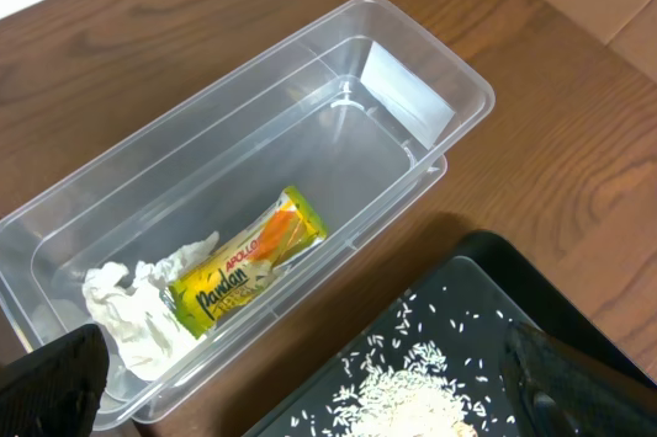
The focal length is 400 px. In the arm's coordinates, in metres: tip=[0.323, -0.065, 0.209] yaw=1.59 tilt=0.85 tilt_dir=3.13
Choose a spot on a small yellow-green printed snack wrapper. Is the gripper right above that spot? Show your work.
Small yellow-green printed snack wrapper: at (238, 272)
Spot straight below the gripper: (288, 383)
Error right in the image ≈ -0.040 m
Error up in the image ≈ 0.078 m
Image right, in the arm's axes = (cos(yaw), sin(yaw)) = (cos(1.59), sin(1.59)) = (-0.019, 1.000)
Image up, in the arm's axes = (-sin(yaw), cos(yaw)) = (-1.000, -0.019)
Move = error right * image right + error up * image up = -0.040 * (-0.019, 1.000) + 0.078 * (-1.000, -0.019) = (-0.077, -0.041) m
Goal = tip + move = (0.323, -0.065) + (-0.077, -0.041) = (0.246, -0.106) m
Distance to move = sqrt((-0.077)^2 + (-0.041)^2) = 0.087 m
Lined up (within 0.02 m)? 0.087 >= 0.02, so no
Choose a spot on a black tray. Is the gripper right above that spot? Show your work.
Black tray: at (487, 283)
Spot straight below the gripper: (288, 383)
Error right in the image ≈ 0.160 m
Error up in the image ≈ 0.076 m
Image right, in the arm's axes = (cos(yaw), sin(yaw)) = (cos(1.59), sin(1.59)) = (-0.019, 1.000)
Image up, in the arm's axes = (-sin(yaw), cos(yaw)) = (-1.000, -0.019)
Move = error right * image right + error up * image up = 0.160 * (-0.019, 1.000) + 0.076 * (-1.000, -0.019) = (-0.079, 0.159) m
Goal = tip + move = (0.323, -0.065) + (-0.079, 0.159) = (0.244, 0.094) m
Distance to move = sqrt((-0.079)^2 + 0.159^2) = 0.178 m
Lined up (within 0.02 m)? 0.178 >= 0.02, so no
